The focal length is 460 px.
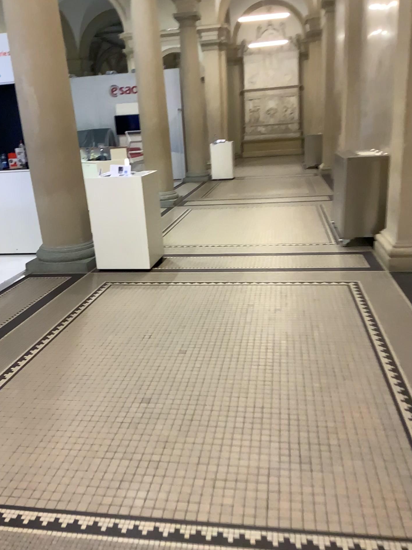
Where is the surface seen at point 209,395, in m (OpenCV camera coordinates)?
(0.02, 0.67, 2.57)

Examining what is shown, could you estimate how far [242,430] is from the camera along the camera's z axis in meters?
2.26

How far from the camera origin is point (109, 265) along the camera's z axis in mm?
4936

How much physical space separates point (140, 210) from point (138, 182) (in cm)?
29

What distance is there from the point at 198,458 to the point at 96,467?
458 mm

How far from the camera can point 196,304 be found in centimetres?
393

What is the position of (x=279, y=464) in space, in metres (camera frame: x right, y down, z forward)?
(0.32, 0.83, 2.01)

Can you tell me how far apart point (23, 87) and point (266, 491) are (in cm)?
432

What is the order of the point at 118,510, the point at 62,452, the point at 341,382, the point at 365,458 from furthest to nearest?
1. the point at 341,382
2. the point at 62,452
3. the point at 365,458
4. the point at 118,510

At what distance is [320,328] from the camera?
3.33 metres

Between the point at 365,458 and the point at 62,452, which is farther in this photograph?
the point at 62,452

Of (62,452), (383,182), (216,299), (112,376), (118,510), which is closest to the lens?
(118,510)

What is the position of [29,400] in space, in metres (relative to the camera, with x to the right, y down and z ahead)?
(-1.01, 0.71, 2.63)

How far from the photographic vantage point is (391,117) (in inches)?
172

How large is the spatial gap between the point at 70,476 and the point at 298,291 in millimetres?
2616

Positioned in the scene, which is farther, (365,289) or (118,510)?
(365,289)

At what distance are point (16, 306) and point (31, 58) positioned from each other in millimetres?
2410

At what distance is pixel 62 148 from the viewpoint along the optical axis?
15.7 feet

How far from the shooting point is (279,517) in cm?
174

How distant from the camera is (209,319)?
142 inches

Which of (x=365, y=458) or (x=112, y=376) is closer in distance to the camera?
(x=365, y=458)

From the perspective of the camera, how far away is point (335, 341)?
3110 millimetres

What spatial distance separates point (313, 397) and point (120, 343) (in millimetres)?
1442
